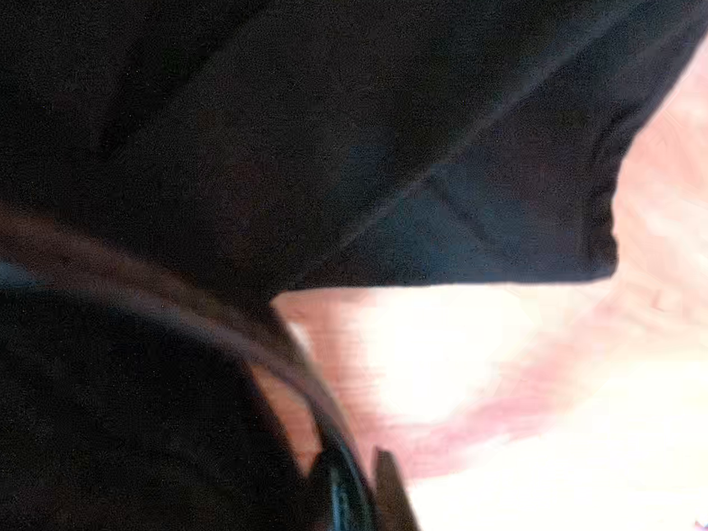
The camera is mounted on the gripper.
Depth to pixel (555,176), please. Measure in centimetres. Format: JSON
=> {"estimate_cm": 12.6}
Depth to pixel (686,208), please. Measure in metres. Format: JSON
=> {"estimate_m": 0.185}
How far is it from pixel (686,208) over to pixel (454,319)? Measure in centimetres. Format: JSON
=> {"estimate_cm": 13.6}
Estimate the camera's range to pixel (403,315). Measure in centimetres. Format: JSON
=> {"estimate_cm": 13.2}
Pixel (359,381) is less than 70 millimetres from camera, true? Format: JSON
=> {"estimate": false}
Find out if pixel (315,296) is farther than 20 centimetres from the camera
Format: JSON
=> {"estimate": false}
